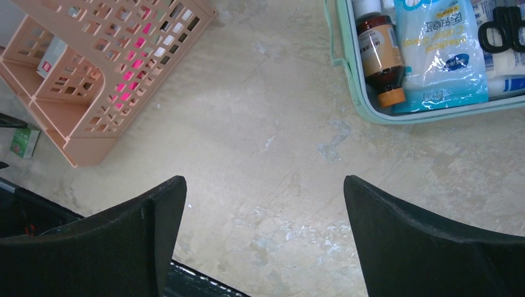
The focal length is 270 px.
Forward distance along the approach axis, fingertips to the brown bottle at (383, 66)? 177 mm
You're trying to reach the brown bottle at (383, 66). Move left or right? right
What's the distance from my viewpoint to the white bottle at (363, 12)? 303 mm
